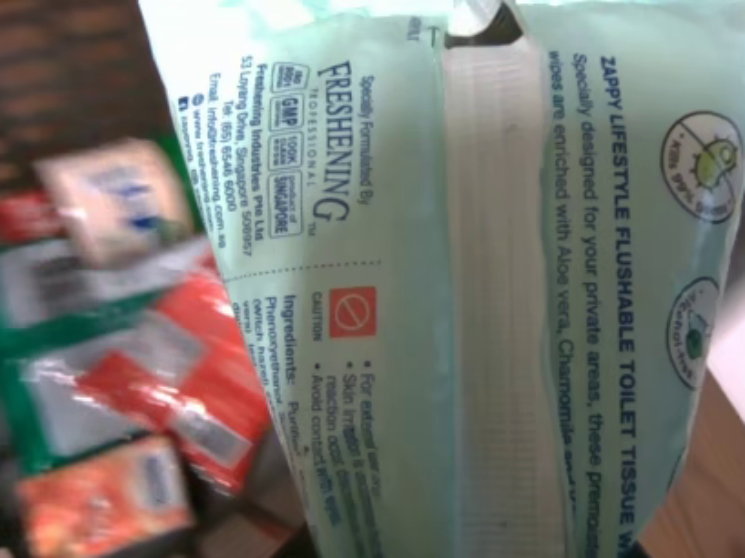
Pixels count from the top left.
Is the sign of range_to(the pale green wipes pack) minus range_to(the red packet at (106, 504)) positive or negative? negative
Which of the pale green wipes pack or the red packet at (106, 504) does not have the other one to its right, from the camera's view? the pale green wipes pack
If you crop this photo a little at a time from the top edge, which of the pale green wipes pack or the red packet at (106, 504) gets cut off first? the pale green wipes pack
If the arm drove the camera straight at either of the pale green wipes pack or the red packet at (106, 504) at the same speed, which would leave less time to stop before impact? the pale green wipes pack
If the photo were cut vertically halfway between the red packet at (106, 504) and the pale green wipes pack, would the pale green wipes pack be on the left or right piece? right
